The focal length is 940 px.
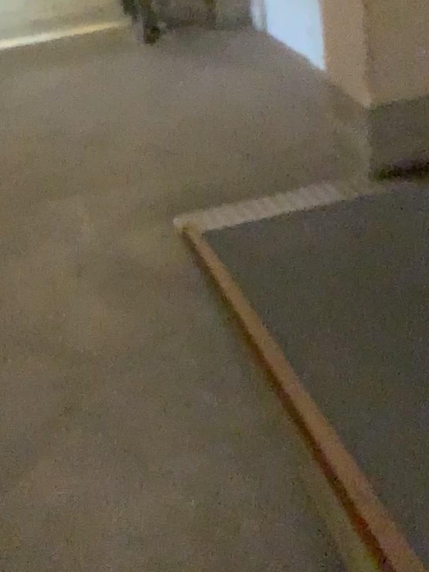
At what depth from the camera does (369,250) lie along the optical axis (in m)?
3.55

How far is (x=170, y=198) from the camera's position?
4.43m

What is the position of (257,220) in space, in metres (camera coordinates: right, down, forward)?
(0.19, -0.29, 4.03)

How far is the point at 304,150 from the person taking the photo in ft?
15.4

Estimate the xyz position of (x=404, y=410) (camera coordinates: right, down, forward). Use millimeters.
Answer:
(505, 330, 2503)

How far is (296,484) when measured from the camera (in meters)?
2.58

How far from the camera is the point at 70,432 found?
2940mm

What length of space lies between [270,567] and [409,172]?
8.05 feet

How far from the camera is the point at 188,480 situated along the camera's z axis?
2.67 m

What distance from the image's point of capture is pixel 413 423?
2444 millimetres

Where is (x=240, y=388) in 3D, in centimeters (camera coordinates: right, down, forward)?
(8, 33, 301)

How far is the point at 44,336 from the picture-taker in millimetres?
3472

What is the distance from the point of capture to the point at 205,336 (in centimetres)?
332
